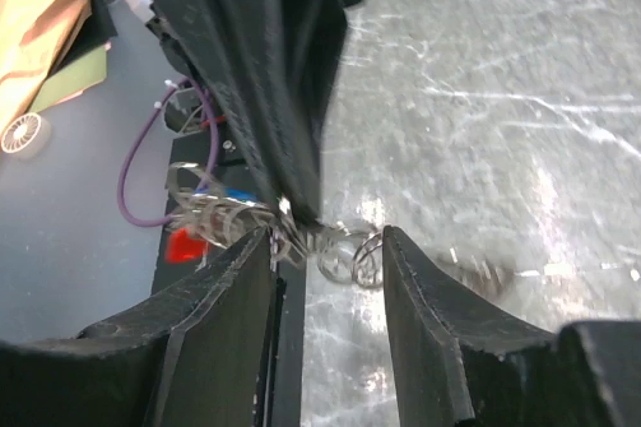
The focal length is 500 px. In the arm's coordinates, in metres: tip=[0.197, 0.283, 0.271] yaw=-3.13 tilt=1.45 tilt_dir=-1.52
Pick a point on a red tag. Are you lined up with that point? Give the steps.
Red tag: at (184, 247)
Going straight down, the gripper lands at: (324, 236)
Offset right in the picture ≈ -0.237 m
Offset up in the picture ≈ 0.136 m, ignoring height (the point only appears below the landing spot because of the viewpoint)
Picture right, in the arm's axes = (cos(yaw), sin(yaw)) = (cos(-3.13), sin(-3.13)) = (-1.000, -0.012)
Picture up, in the arm's axes = (-sin(yaw), cos(yaw)) = (0.012, -1.000)
Move = offset right × picture right + offset up × picture up = -0.237 × (-1.000, -0.012) + 0.136 × (0.012, -1.000) = (0.239, -0.133) m
Goal = tip + move = (0.197, 0.283) + (0.239, -0.133) = (0.436, 0.150) m
Distance to move = √(0.239² + (-0.133)²) = 0.274 m
Lined up (within 0.02 m)? 0.274 ≥ 0.02, so no
